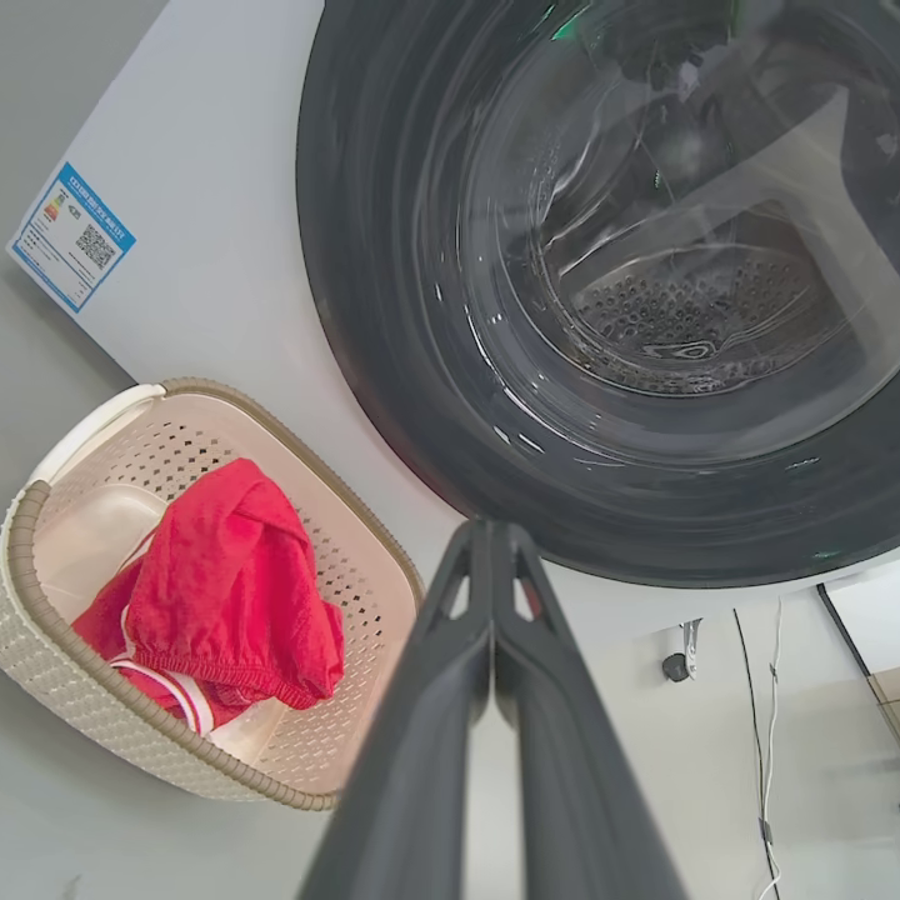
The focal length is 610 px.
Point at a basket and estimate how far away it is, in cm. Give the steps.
Location: (176, 426)
Edge pixels: (121, 757), (285, 429)
Size in the image = √((285 − 121)² + (757 − 429)²) = 367 px
Actual size ≈ 24.0 cm
Depth = focal length × actual size / size in the image = 610 × 24.0 / 367 = 39.9 cm
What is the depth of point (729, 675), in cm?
167.4
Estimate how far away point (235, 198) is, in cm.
39.7
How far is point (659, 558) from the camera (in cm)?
46.2
